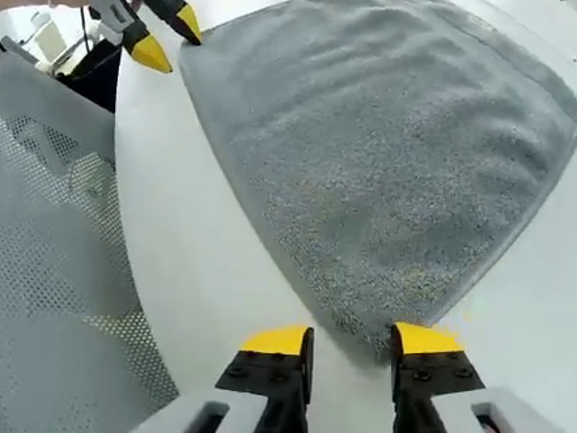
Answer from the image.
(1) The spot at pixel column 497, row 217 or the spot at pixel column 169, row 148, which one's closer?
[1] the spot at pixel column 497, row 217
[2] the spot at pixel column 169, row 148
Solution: 1
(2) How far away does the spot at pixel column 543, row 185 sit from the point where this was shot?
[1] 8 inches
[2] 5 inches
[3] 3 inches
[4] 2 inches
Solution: 2
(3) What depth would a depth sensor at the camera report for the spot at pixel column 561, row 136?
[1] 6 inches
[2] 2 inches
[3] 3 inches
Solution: 1
